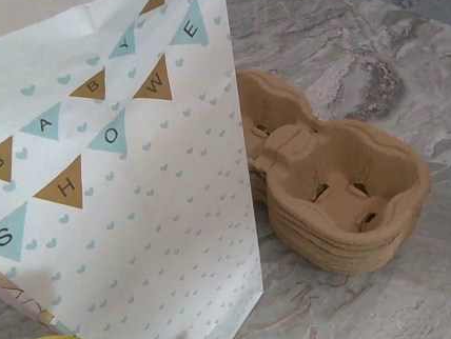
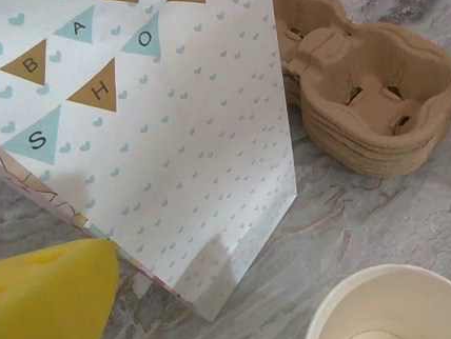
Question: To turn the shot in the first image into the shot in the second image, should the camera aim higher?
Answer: no

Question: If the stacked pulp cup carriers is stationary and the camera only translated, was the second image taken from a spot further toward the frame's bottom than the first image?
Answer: yes

